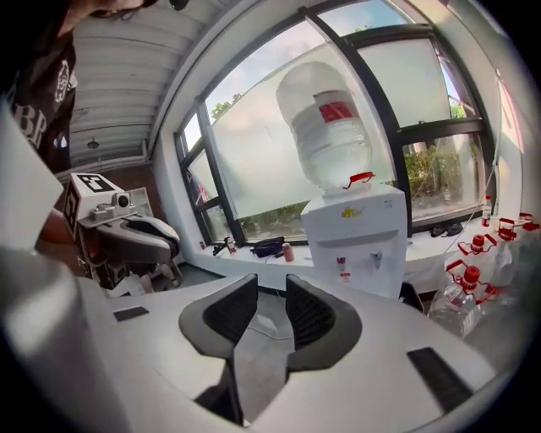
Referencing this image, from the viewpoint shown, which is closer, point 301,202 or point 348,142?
point 348,142

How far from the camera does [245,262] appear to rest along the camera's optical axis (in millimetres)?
1194

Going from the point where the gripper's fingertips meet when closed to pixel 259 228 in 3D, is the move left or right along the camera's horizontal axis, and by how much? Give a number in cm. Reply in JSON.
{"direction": "left", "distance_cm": 12.7}

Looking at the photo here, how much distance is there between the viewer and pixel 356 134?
296mm

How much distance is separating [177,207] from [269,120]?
1912mm

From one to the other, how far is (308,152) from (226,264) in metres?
1.462

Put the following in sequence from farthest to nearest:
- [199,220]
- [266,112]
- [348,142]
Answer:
[199,220]
[266,112]
[348,142]

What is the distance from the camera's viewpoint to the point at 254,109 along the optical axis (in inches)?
41.10

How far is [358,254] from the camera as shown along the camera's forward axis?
0.348 metres

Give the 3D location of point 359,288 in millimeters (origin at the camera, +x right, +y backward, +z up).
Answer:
(331, -383, -283)

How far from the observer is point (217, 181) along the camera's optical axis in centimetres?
149.3

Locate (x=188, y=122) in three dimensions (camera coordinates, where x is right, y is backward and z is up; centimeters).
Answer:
(-138.0, -163.7, 151.4)

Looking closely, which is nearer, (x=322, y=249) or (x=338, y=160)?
(x=338, y=160)

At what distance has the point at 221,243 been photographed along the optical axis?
1.902 m

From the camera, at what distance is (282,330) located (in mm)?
735

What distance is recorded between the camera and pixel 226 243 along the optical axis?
1.459 m

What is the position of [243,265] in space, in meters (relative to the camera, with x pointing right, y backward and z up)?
(-0.278, -1.230, -0.534)

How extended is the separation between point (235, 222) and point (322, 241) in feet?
4.440

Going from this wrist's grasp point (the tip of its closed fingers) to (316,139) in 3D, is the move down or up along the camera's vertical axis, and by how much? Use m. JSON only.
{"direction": "up", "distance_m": 0.276}

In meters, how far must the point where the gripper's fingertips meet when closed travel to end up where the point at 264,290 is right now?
1.273

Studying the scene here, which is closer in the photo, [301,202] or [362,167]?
[362,167]

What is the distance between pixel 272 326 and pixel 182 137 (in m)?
2.931

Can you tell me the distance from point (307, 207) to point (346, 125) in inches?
11.27

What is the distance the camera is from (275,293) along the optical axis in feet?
3.564

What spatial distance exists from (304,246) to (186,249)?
7.447 feet

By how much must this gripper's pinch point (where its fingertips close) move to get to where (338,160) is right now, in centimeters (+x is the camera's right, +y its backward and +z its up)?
(20.7, -23.4, 21.1)

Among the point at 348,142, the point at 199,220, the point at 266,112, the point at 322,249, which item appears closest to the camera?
the point at 348,142
